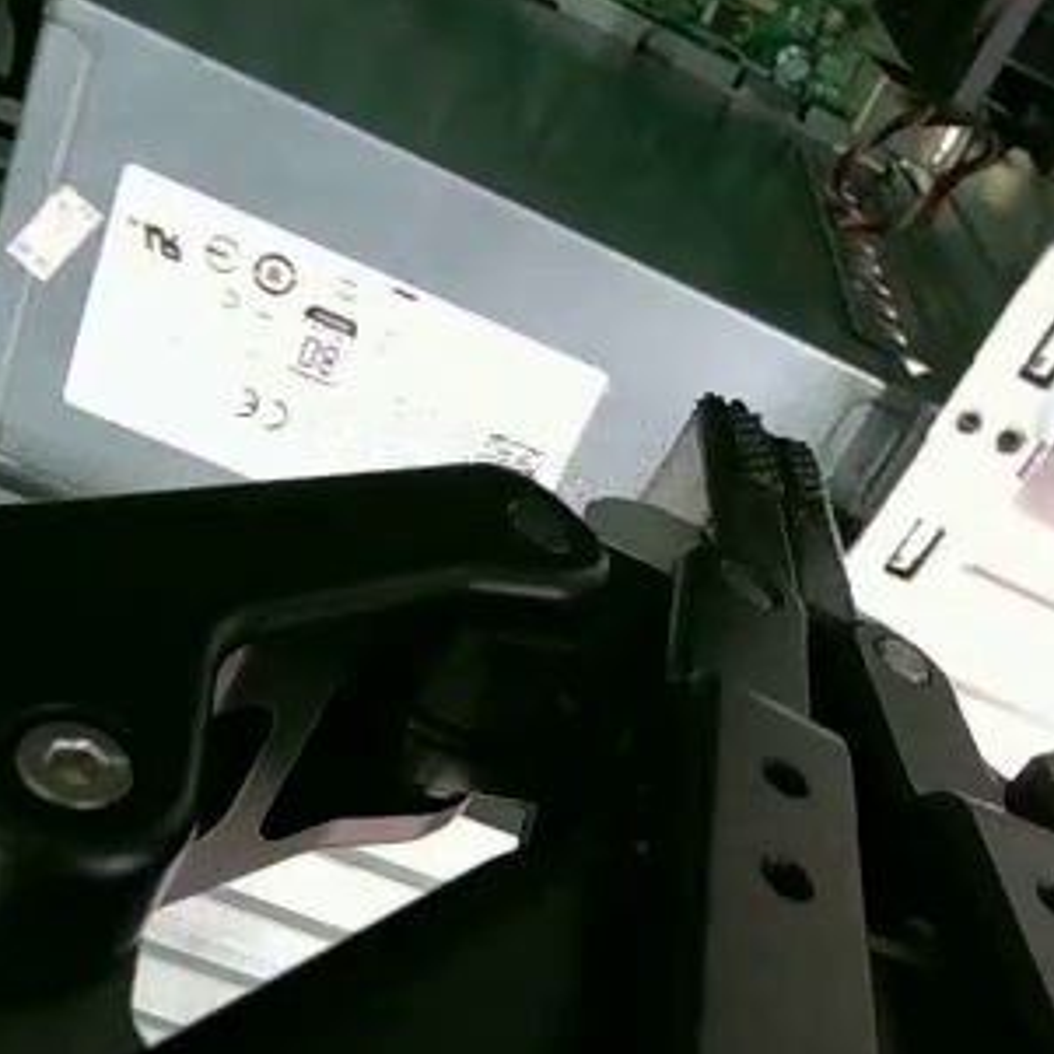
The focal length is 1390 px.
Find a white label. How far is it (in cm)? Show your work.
Pixel: (243, 344)
Endpoints: (96, 282), (560, 480)
Apparent size = sqrt((560 - 96)^2 + (480 - 282)^2) = 504 px
Actual size ≈ 7.8 cm
Depth = focal length * actual size / apparent size = 1390 * 7.8 / 504 = 21.5 cm
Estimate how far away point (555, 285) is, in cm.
21.1
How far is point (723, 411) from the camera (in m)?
0.167
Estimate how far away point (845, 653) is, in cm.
12.8
